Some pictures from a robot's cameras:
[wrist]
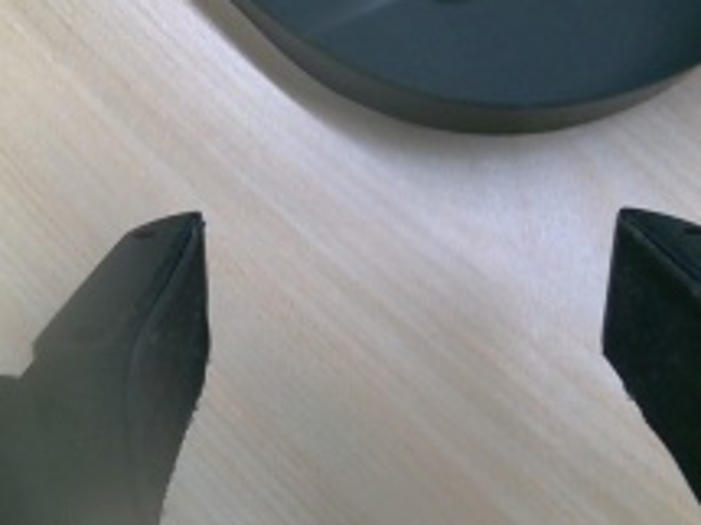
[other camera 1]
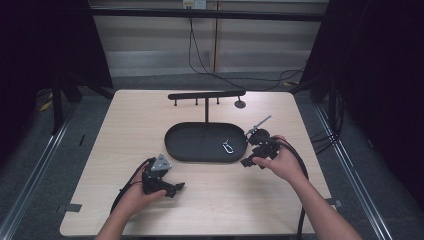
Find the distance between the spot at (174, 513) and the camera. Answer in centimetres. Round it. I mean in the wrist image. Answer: approximately 17 cm
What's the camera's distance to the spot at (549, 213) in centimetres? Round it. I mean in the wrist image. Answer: approximately 17 cm
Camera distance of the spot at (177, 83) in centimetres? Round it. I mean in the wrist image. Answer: approximately 17 cm
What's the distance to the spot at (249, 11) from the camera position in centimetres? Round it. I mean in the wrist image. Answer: approximately 16 cm
